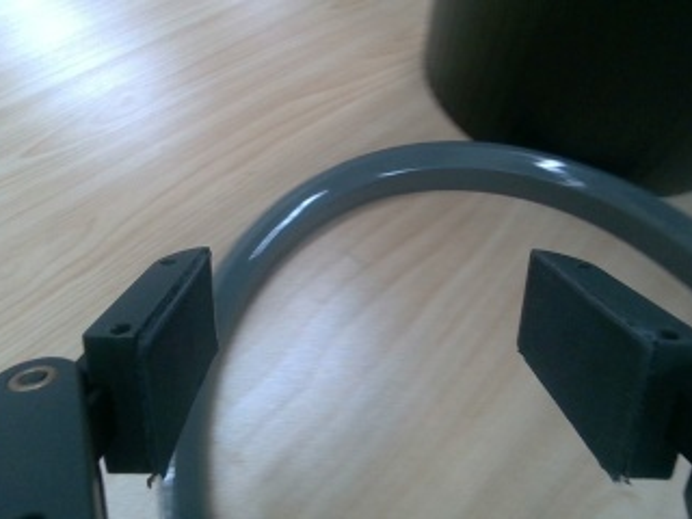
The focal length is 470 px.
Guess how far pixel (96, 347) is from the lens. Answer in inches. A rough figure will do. About 3 inches
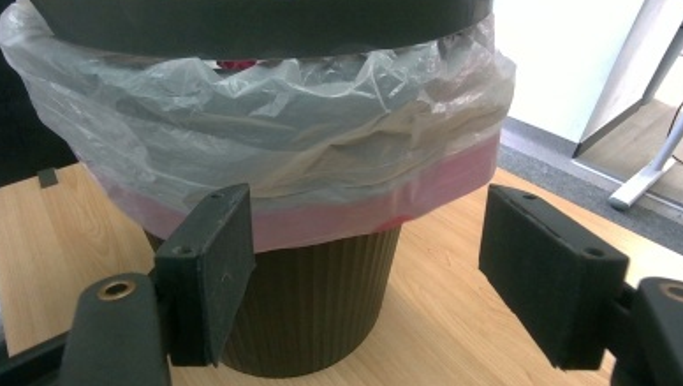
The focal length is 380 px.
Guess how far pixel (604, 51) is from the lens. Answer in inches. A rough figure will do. About 58 inches
